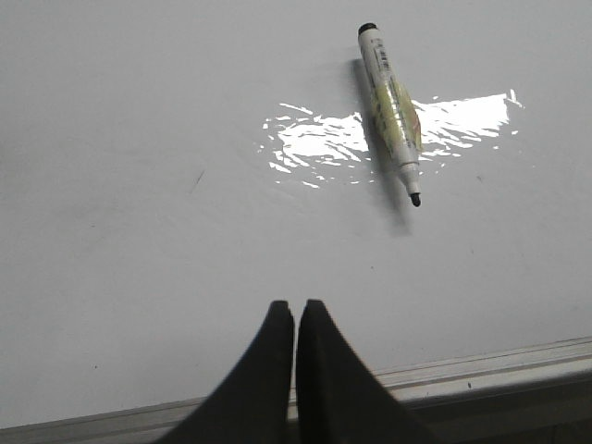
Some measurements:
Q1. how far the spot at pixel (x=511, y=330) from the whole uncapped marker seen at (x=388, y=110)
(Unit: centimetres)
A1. 14.6 centimetres

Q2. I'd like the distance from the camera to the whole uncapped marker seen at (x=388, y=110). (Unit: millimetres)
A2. 286 millimetres

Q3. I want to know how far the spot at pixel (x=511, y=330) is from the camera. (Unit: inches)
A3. 10.1 inches

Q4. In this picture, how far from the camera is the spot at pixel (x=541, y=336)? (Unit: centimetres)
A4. 25.6 centimetres

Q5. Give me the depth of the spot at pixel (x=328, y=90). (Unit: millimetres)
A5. 314 millimetres

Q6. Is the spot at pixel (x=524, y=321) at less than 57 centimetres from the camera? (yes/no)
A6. yes

